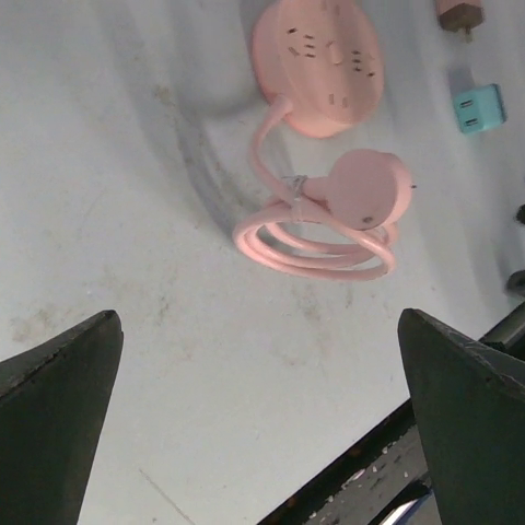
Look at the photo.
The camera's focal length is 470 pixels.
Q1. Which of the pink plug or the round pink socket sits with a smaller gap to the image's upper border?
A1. the round pink socket

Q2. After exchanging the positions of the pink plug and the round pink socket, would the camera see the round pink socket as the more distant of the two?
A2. no

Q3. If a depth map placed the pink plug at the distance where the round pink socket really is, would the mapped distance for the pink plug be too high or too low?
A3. too high

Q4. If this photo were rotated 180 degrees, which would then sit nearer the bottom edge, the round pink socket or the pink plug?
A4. the round pink socket

